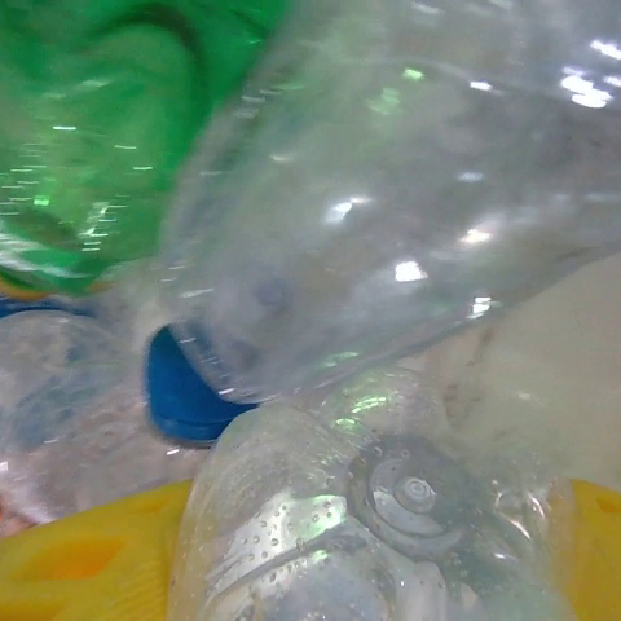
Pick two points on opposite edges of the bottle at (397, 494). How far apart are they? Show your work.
True size ≈ 5.8 cm
Edge pixels: (190, 494), (560, 494)
Size in pixels = 560 - 190 = 370 px
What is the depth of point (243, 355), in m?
0.12
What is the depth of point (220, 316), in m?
0.12
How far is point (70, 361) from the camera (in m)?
0.17
